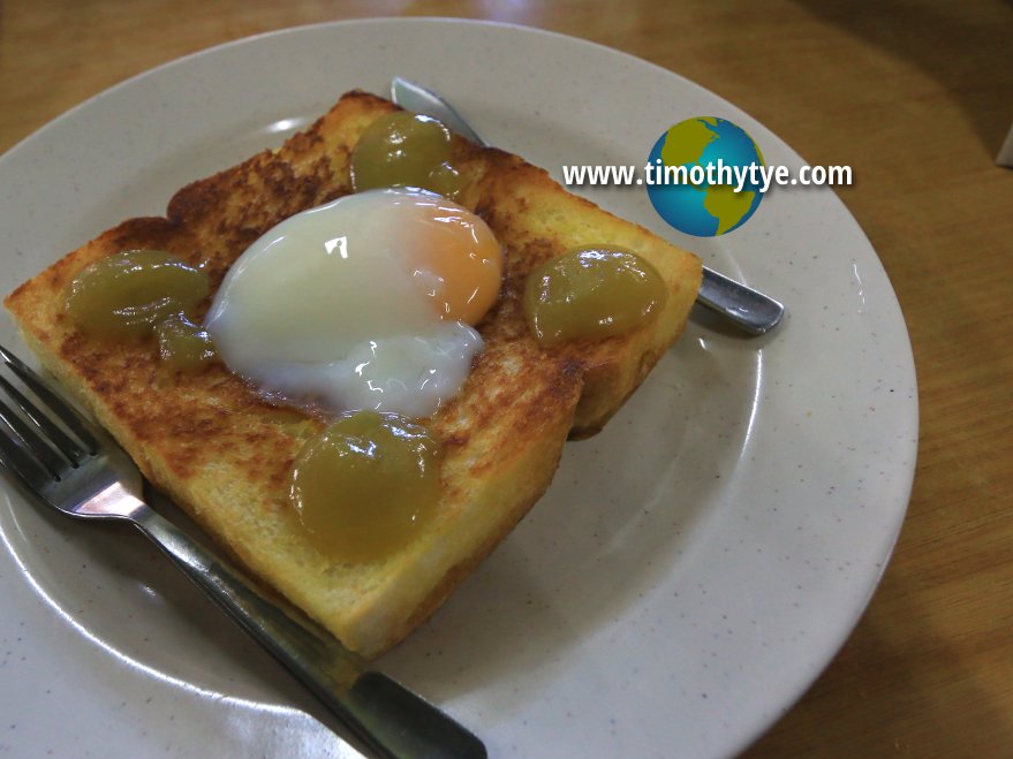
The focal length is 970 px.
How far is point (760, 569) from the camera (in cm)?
21.2
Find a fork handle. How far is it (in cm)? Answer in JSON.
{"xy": [334, 674], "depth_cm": 19.8}
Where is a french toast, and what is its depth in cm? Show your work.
Position in the image: (265, 435)
Edges: (75, 394), (673, 341)
Apparent size = sqrt((673 - 75)^2 + (394 - 341)^2) = 600 px
Physical size ≈ 14.8 cm
Depth = focal length * physical size / apparent size = 970 * 14.8 / 600 = 23.9 cm
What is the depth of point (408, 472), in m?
0.210
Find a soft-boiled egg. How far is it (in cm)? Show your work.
Position in the image: (362, 302)
Edges: (213, 339), (500, 267)
Apparent size = sqrt((500 - 213)^2 + (339 - 267)^2) = 296 px
Physical size ≈ 7.4 cm
Depth = focal length * physical size / apparent size = 970 * 7.4 / 296 = 24.2 cm
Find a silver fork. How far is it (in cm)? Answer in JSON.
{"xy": [282, 632], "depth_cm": 20.4}
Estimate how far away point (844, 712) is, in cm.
21.3
